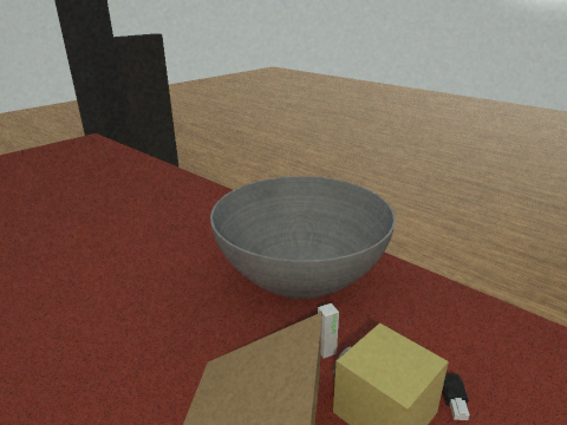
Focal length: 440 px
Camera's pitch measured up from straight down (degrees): 63
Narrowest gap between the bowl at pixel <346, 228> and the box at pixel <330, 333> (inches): 1
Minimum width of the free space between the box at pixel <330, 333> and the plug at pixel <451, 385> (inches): 4
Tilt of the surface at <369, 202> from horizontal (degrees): 78
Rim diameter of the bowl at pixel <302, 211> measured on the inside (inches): 8
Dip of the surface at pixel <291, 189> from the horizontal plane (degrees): 76
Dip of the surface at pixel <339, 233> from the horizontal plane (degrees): 49
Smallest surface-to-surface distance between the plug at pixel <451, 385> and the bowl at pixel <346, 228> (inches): 5
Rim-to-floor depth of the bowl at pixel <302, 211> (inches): 3
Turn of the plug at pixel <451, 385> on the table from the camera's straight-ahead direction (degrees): 6
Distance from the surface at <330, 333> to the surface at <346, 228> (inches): 8
